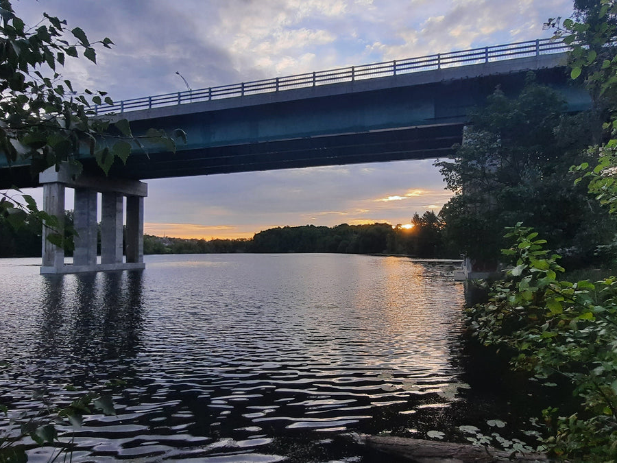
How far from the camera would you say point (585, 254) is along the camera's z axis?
1085 inches

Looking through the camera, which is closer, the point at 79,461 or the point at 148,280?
the point at 79,461

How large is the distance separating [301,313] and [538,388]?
48.2 feet

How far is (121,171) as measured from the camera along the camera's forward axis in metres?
62.1

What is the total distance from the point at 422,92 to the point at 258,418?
3260 centimetres

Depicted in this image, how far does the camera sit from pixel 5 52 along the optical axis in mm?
2702

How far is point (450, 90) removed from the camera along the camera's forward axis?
36.7 m

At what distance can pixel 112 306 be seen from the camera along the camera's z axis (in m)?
27.3

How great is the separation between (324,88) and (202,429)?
33.8 m

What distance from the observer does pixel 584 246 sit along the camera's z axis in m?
27.2

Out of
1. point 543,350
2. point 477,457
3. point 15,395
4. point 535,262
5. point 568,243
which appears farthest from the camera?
point 568,243

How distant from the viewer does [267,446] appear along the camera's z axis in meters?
7.98

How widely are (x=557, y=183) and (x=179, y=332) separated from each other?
21.6 m

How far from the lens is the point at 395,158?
2150 inches

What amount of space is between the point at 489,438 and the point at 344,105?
34848 millimetres

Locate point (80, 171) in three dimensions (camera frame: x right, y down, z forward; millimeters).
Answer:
(-1194, -317, 2709)

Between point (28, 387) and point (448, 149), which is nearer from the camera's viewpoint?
point (28, 387)

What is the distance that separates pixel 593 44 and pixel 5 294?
121 feet

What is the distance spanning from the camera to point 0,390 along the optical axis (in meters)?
11.1

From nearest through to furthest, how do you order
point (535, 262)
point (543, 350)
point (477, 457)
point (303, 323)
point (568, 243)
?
point (535, 262), point (543, 350), point (477, 457), point (303, 323), point (568, 243)

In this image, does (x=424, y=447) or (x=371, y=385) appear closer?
(x=424, y=447)

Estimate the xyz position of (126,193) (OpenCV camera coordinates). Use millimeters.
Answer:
(-23128, -4812, 65584)

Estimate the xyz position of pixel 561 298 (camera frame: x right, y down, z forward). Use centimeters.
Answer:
(199, 52, 392)
